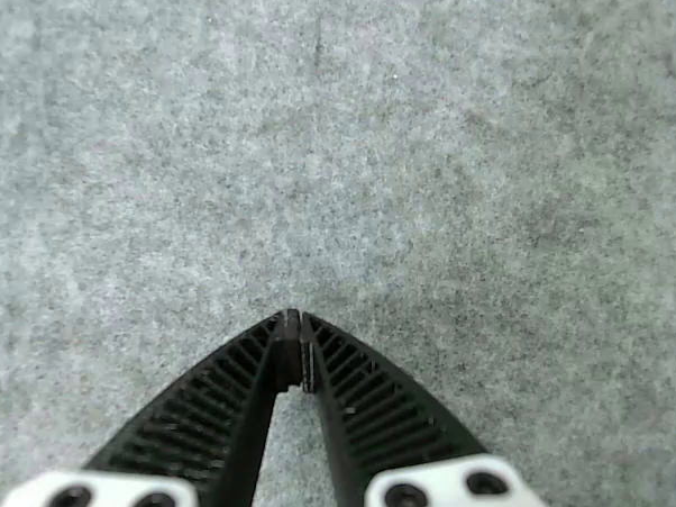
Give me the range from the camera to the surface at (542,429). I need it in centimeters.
It's 13.1 cm away.
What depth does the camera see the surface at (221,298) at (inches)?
Depth: 5.4 in.
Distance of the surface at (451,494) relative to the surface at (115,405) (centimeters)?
Looks like 10.0 cm.
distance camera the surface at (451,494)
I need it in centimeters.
It's 6.9 cm away.
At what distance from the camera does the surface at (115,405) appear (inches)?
It's 5.3 in away.
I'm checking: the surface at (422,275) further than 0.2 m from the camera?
nope
